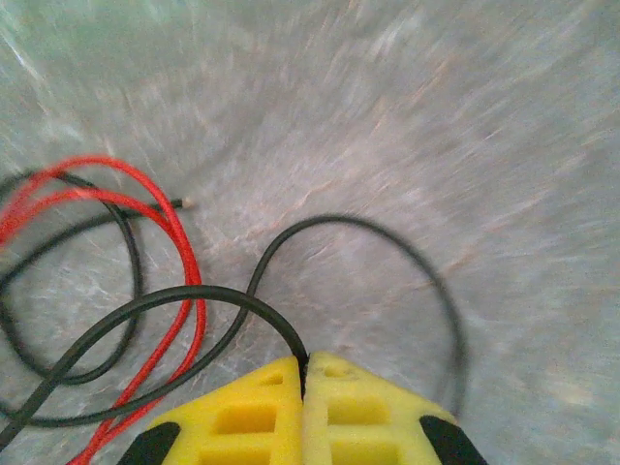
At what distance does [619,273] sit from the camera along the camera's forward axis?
157 mm

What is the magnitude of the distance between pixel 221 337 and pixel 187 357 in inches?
0.55

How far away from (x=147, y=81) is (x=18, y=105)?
0.049 meters

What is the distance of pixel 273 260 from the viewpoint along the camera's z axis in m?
0.148

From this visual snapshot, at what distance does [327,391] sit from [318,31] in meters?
0.142

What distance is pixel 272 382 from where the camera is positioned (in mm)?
77

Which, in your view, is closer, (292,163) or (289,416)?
(289,416)

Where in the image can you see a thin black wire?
(212, 292)

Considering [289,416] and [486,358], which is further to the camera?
[486,358]

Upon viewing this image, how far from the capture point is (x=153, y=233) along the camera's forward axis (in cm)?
14.5

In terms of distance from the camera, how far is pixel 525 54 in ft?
0.532

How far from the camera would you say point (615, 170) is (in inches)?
6.33

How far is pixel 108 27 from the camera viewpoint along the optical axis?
0.150 meters

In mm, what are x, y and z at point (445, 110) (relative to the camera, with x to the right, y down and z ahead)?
(58, -51, 157)

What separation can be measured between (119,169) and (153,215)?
0.074ft

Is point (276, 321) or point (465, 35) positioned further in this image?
point (465, 35)

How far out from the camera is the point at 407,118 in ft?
0.512

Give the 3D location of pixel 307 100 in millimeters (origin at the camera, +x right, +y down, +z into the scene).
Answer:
(1, -54, 154)
